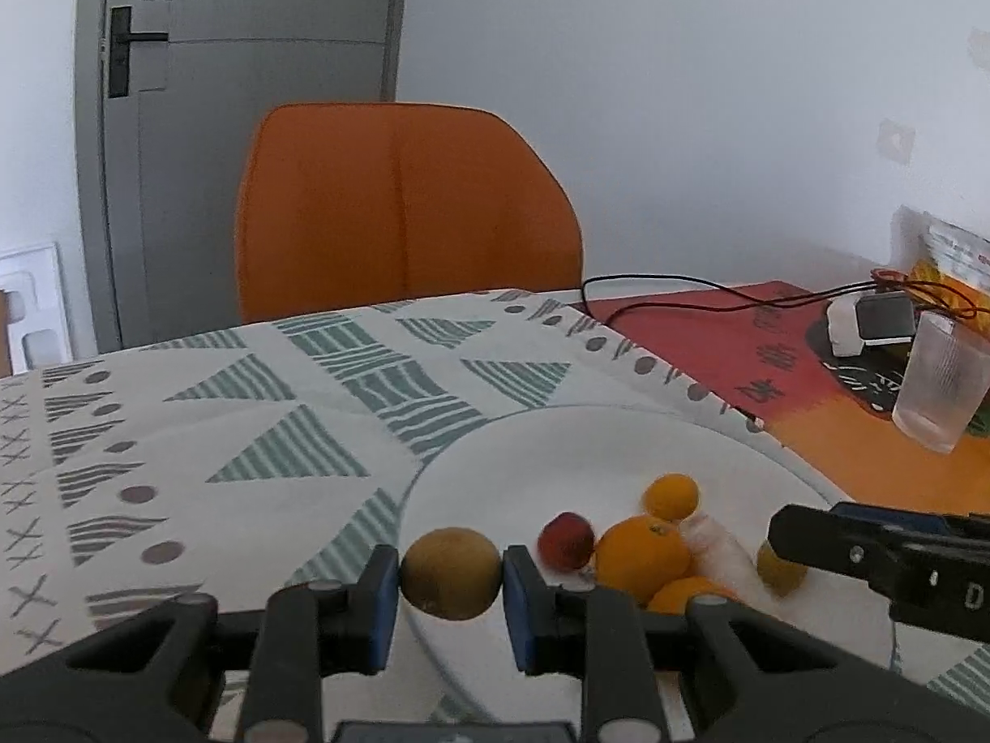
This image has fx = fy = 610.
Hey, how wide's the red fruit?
0.9 inches or so.

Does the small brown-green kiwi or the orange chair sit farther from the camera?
The orange chair is deeper.

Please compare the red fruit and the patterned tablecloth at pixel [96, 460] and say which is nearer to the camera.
The red fruit is the nearer one.

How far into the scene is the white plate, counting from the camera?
11.4 inches, roughly.

